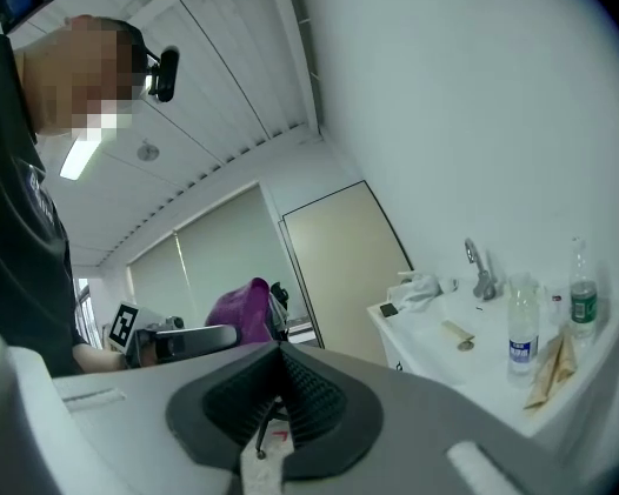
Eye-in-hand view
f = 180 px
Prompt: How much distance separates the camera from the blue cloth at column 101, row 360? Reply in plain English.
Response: This image doesn't seem to have a blue cloth in it.

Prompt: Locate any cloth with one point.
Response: column 240, row 310

